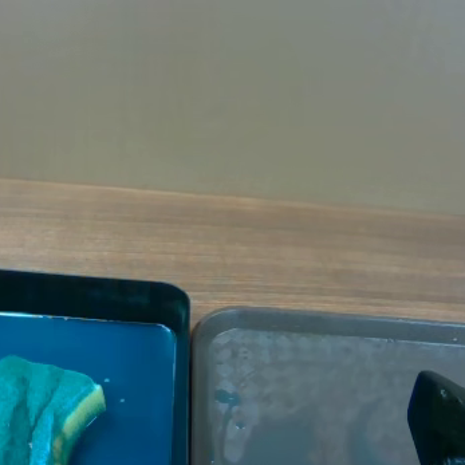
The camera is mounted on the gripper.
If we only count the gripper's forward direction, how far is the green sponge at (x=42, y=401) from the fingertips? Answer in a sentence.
The fingertips would draw even with the green sponge at (x=42, y=401) after a forward move of 116 mm.
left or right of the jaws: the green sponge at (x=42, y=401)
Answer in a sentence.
To line up with the green sponge at (x=42, y=401), the gripper must shift left.
